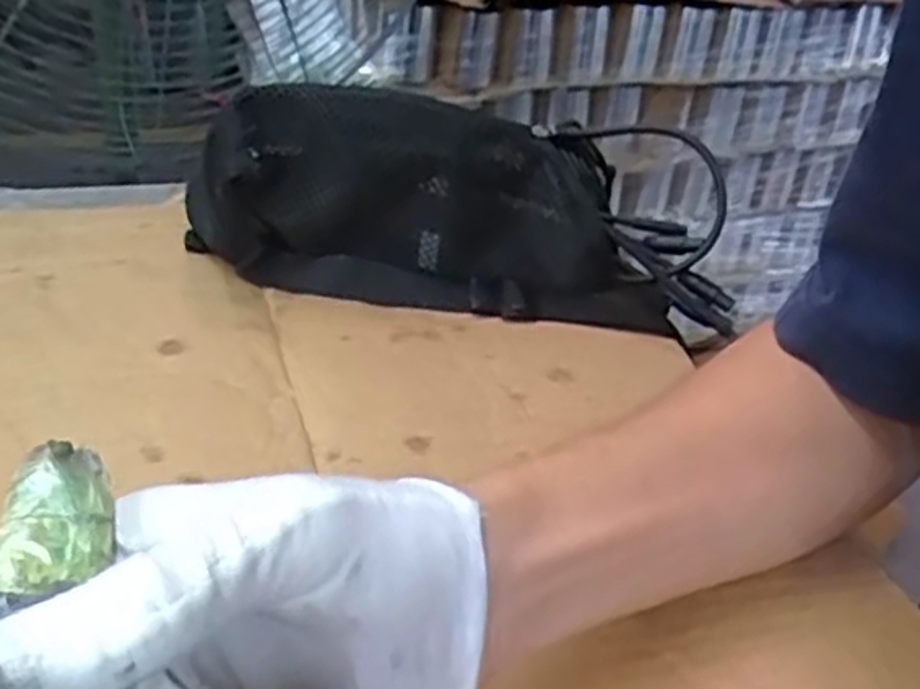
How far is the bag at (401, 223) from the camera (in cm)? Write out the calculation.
Endpoints: (186, 244), (666, 297)
Actual span: about 25.9 cm
Apparent span = sqrt((666 - 186)^2 + (297 - 244)^2) = 483 px
Focal length: about 960 px
Depth = focal length * actual span / apparent span = 960 * 25.9 / 483 = 51.5 cm
